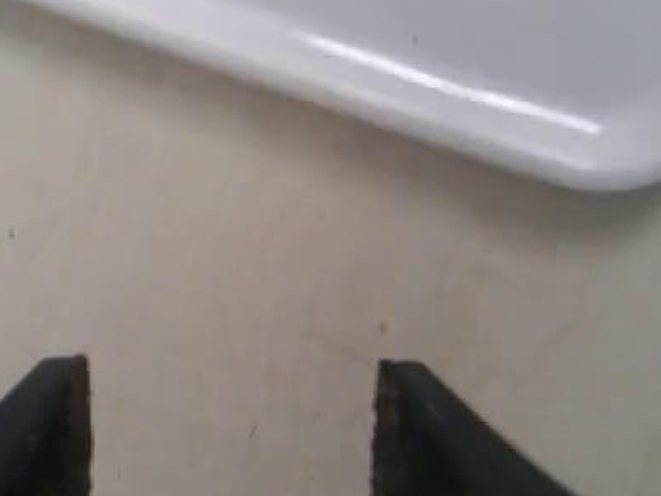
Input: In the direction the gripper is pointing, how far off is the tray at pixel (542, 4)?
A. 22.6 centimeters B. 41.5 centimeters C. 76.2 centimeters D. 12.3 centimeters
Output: D
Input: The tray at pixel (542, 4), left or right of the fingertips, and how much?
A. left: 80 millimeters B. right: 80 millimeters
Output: B
